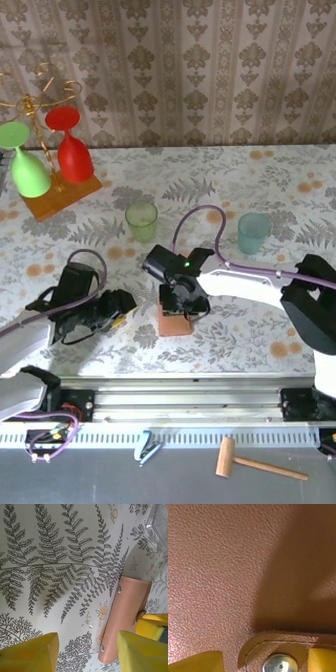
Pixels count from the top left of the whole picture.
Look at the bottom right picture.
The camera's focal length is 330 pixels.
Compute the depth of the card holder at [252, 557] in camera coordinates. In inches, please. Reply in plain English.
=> The camera sees the card holder at [252, 557] at a depth of 3.4 in.
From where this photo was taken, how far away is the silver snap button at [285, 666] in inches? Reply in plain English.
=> The estimated depth of the silver snap button at [285, 666] from the camera is 3.8 in.
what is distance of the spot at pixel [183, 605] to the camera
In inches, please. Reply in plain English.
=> Relative to the camera, the spot at pixel [183, 605] sits at a depth of 3.8 in.
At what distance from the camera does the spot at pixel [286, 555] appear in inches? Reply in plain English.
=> The distance between the lens and the spot at pixel [286, 555] is 3.3 in.
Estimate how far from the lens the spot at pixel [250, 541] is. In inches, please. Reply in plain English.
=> From the viewpoint of this photo, the spot at pixel [250, 541] is 3.3 in away.
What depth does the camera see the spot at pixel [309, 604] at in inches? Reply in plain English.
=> The range from the camera to the spot at pixel [309, 604] is 3.6 in.
